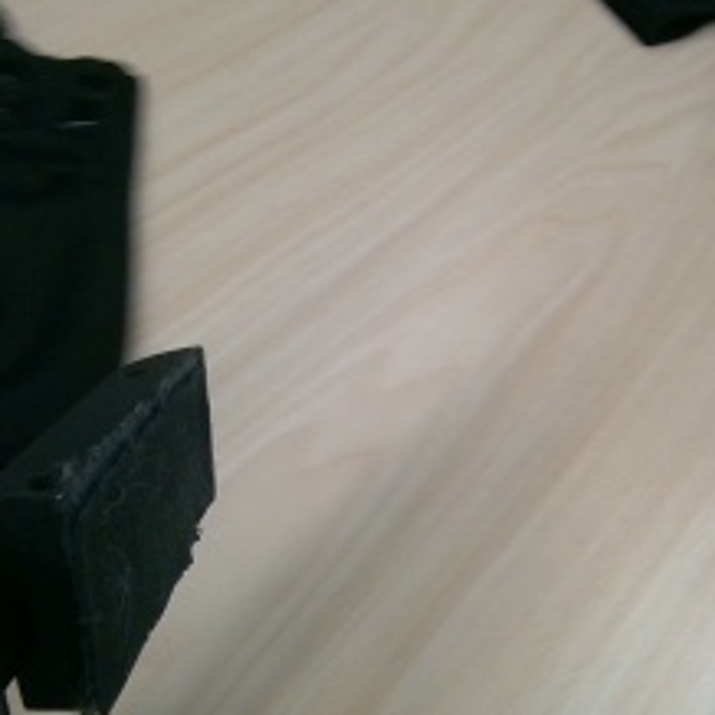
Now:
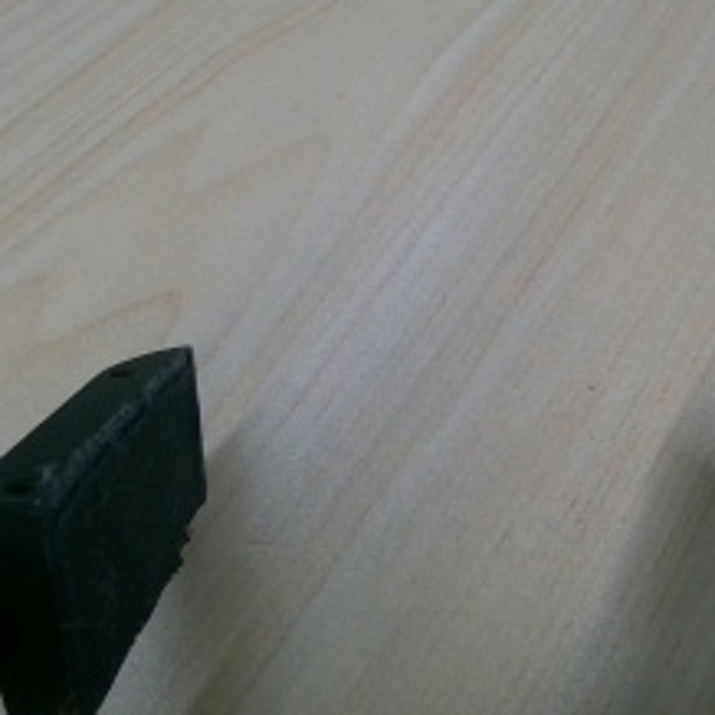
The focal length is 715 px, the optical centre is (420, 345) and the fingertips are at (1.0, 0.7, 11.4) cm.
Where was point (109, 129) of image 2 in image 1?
[339, 340]
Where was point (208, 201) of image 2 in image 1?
[393, 397]
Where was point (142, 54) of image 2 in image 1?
[356, 291]
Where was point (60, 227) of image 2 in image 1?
[314, 399]
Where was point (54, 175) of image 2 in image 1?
[309, 365]
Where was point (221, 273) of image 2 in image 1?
[401, 442]
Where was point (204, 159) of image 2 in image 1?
[391, 370]
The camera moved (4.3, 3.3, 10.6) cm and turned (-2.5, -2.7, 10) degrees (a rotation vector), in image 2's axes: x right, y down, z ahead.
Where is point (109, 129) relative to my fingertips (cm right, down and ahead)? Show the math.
In image 1: (339, 340)
Lens distortion: small
Without the rotation = (339, 340) rotated by (2.5, 2.7, -10) degrees = (370, 320)
Disparity in x = 370 - 109 = 261 px
Pixels from centre = 370 - 420 = -50 px
Depth = (focal length * move right - pixels from centre * move ahead) / disparity = (715 * 4.3 - (-50) * 10.6) / 261 = (3074.5 - (-530)) / 261 = 3604.5 / 261 = 13.8 cm
Right of the camera = (x - centre x) * depth / focal length = (109 - 420) * 13.8 / 715 = -6.0 cm
Down from the camera = (y - centre y) * depth / focal length = (129 - 345) * 13.8 / 715 = -4.2 cm
From the fingertips = (right, down, depth) - fingertips = (-6.0, -4.2, 13.8) - (1.0, 0.7, 11.4) = (-7.0, -4.9, 2.4) cm
If I closed now, would that point be between the fingertips? no
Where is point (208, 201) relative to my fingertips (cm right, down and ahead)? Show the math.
In image 1: (393, 397)
Lens distortion: small
Without the rotation = (393, 397) rotated by (2.5, 2.7, -10) degrees = (433, 367)
Disparity in x = 433 - 208 = 225 px
Pixels from centre = 433 - 420 = 13 px
Depth = (focal length * move right - pixels from centre * move ahead) / disparity = (715 * 4.3 - 13 * 10.6) / 225 = (3074.5 - 137.8) / 225 = 2936.7 / 225 = 13.1 cm
Right of the camera = (x - centre x) * depth / focal length = (208 - 420) * 13.1 / 715 = -3.9 cm
Down from the camera = (y - centre y) * depth / focal length = (201 - 345) * 13.1 / 715 = -2.6 cm
From the fingertips = (right, down, depth) - fingertips = (-3.9, -2.6, 13.1) - (1.0, 0.7, 11.4) = (-4.9, -3.3, 1.7) cm
If I closed now, would that point be between the fingertips? no
